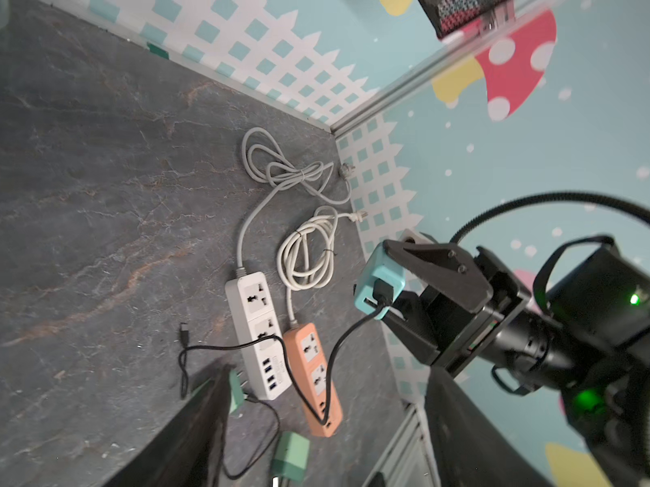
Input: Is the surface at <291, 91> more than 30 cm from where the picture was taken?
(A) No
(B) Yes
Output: B
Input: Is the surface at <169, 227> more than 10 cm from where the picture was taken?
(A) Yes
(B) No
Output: A
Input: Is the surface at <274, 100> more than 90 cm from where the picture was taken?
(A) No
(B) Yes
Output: A
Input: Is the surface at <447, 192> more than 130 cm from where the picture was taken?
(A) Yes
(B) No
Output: B
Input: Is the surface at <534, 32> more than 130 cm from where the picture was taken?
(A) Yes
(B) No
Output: B
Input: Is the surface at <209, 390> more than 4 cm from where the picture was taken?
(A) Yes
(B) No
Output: A
